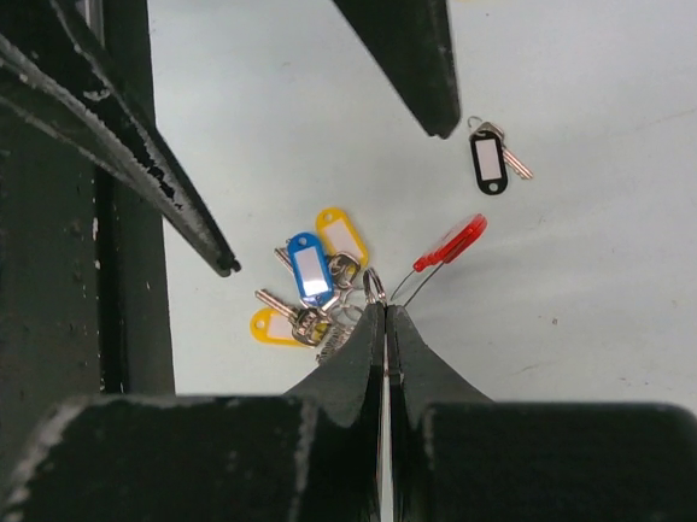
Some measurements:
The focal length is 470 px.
Suppose a calibration error shifted a marker from the blue-tagged key at (x=305, y=248) to the small black-rimmed oval tag at (x=485, y=142). In which direction is the shift, right or left?
right

Does the small black-rimmed oval tag at (x=485, y=142) come after or before the image centre in a left-to-right scan?
after

Sweeping upward from the bottom border of the picture, would the small black-rimmed oval tag at (x=485, y=142) be reached after the blue-tagged key at (x=305, y=248)?
yes

Calling sorted(objects, key=lambda o: o.y) on pixel coordinates with y pointing down, which is first, the small black-rimmed oval tag at (x=485, y=142) or the blue-tagged key at (x=305, y=248)?
the small black-rimmed oval tag

